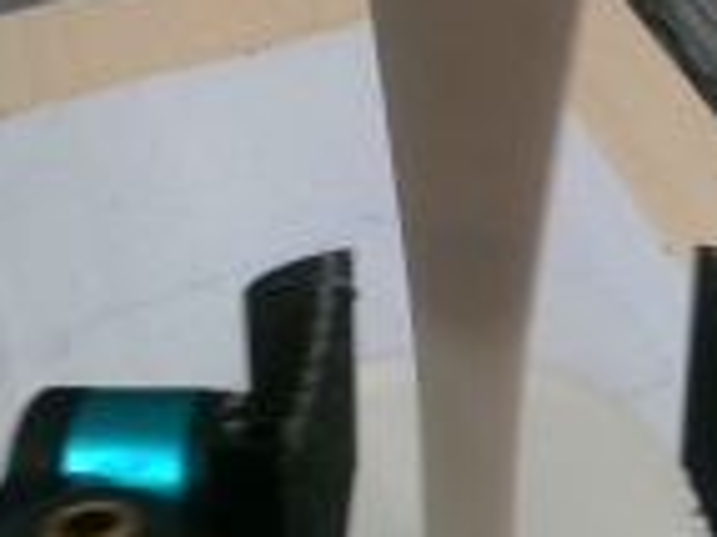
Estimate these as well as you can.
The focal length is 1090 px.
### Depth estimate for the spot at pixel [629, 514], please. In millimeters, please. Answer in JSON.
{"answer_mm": 389}

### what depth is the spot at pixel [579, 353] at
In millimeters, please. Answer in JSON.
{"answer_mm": 445}

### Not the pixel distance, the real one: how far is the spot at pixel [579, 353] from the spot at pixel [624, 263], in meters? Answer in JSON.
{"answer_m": 0.052}

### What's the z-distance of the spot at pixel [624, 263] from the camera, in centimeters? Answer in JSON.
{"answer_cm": 47.2}

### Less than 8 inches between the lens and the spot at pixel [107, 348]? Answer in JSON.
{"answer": false}

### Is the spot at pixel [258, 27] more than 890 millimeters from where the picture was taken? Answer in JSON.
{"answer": false}

